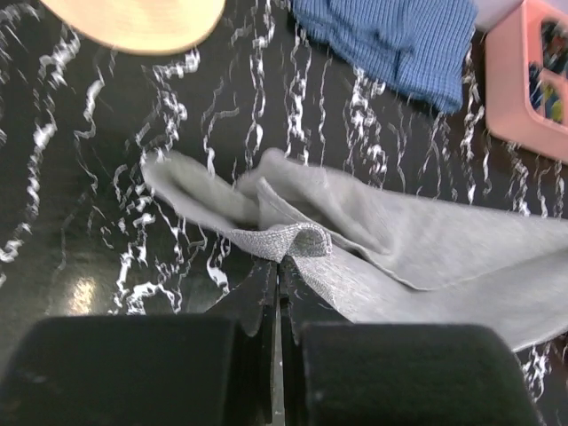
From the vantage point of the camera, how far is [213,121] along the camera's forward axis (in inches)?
17.13

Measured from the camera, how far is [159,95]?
41.6cm

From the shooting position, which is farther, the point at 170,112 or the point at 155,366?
the point at 170,112

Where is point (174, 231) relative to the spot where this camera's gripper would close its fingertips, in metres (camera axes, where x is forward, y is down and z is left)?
(0.245, -0.002, 0.124)

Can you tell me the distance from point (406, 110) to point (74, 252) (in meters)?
0.50

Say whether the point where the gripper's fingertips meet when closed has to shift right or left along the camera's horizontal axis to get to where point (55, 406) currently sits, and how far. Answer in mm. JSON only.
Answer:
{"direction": "left", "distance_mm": 17}

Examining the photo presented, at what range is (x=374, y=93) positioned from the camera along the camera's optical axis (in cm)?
53.6

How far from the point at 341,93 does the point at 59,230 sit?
40.5 centimetres

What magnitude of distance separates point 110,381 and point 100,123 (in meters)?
0.42

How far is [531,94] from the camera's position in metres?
0.57

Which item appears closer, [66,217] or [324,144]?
[66,217]

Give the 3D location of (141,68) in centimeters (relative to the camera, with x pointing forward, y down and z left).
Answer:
(41.5, -17.8, 17.4)

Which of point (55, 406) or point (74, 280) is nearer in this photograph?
point (55, 406)

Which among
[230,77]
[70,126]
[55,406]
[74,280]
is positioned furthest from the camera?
[230,77]

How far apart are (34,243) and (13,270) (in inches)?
1.18

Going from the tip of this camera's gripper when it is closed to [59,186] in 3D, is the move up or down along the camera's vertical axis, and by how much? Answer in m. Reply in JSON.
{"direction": "up", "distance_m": 0.050}

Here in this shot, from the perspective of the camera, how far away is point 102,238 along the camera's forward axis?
14.43 inches

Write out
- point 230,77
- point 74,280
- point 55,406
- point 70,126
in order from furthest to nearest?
point 230,77 → point 70,126 → point 74,280 → point 55,406

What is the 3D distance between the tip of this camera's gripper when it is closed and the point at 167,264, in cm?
27.1

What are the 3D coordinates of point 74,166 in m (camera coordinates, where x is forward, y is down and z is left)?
(0.370, -0.054, 0.227)

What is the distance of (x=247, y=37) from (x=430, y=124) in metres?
0.32

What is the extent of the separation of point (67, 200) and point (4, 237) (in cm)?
6.5

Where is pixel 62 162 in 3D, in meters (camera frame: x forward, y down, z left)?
(0.366, -0.057, 0.238)

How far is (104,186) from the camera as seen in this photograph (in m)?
0.38

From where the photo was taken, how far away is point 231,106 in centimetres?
44.7

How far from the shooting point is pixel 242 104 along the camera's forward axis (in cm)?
45.3

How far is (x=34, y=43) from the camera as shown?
0.38 m
